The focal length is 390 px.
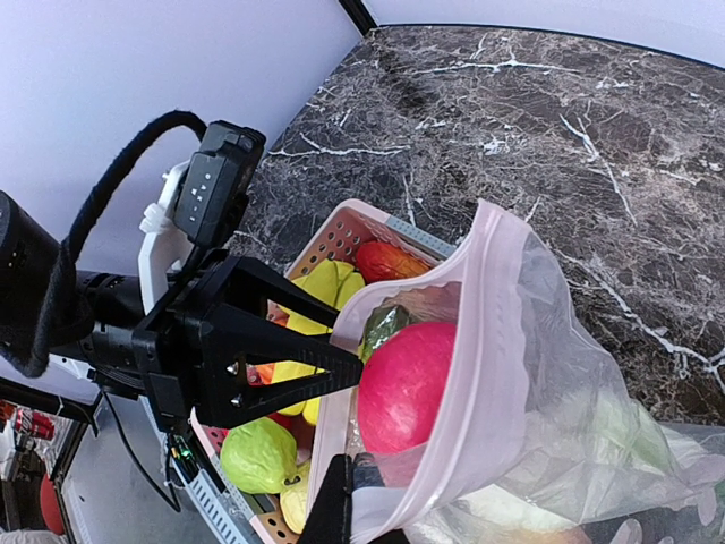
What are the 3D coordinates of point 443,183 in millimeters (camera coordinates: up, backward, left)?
(106, -441, -108)

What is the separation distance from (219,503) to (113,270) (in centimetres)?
41.4

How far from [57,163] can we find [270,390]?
0.538m

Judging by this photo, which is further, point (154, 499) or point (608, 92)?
point (154, 499)

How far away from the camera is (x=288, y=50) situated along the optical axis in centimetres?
65.5

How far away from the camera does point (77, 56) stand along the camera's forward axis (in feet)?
1.368

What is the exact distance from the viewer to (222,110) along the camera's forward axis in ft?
2.029

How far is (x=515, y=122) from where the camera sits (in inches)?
16.57

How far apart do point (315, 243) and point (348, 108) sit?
0.325 m

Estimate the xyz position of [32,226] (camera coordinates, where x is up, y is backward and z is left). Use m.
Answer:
(0.022, -0.137, 0.148)

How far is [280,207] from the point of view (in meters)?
0.578

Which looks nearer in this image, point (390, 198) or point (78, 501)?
point (390, 198)

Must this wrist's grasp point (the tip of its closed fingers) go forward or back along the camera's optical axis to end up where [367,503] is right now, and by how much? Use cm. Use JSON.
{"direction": "back", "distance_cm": 2.5}

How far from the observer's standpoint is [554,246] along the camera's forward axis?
13.40 inches

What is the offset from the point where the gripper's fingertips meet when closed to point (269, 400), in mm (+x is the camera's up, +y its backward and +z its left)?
(-12, -92, 42)

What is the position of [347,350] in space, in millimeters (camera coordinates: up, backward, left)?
(-39, -194, 2)

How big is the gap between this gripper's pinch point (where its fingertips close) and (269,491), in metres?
0.233

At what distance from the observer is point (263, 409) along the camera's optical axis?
0.186 metres

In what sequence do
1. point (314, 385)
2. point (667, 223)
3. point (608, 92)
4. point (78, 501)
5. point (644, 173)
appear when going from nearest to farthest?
1. point (314, 385)
2. point (667, 223)
3. point (644, 173)
4. point (608, 92)
5. point (78, 501)

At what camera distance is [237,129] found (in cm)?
15.5

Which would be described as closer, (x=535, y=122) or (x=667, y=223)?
(x=667, y=223)

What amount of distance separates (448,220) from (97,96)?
0.542 m

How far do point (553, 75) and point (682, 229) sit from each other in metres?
0.267

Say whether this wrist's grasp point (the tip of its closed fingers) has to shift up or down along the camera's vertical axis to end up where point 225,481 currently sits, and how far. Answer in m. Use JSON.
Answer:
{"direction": "down", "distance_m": 0.144}

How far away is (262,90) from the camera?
65.4 centimetres

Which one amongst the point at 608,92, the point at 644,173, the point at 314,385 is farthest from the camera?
the point at 608,92

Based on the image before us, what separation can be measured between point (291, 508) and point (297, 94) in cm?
69.4
